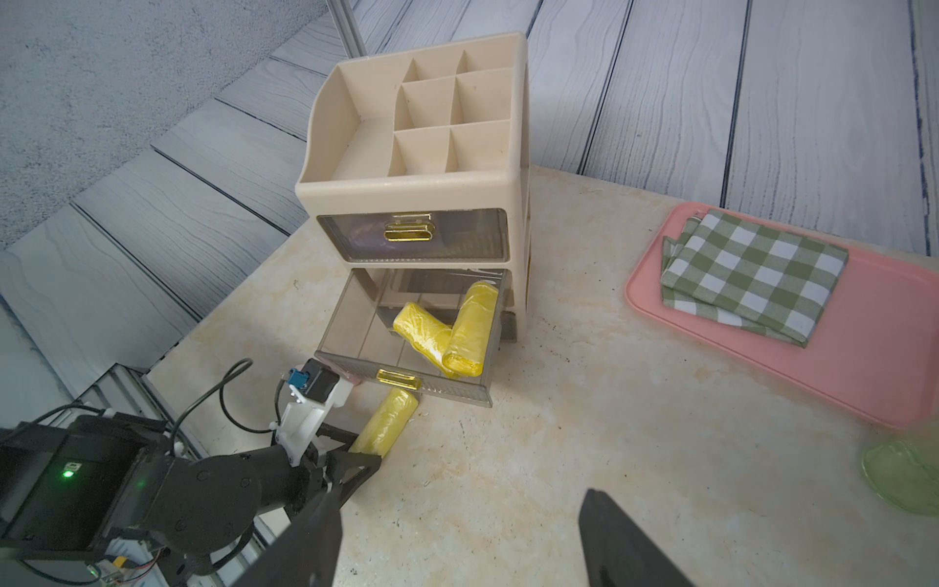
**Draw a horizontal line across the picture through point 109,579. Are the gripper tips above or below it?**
above

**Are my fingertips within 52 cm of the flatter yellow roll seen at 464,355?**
yep

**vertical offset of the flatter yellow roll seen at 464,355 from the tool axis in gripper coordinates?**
down: 9 cm

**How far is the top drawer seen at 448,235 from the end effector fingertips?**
around 26 cm

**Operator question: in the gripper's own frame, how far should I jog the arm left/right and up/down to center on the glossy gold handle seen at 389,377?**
left: 8 cm / down: 12 cm

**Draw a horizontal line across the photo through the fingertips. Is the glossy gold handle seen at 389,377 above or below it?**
above

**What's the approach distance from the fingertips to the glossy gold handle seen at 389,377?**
around 21 cm

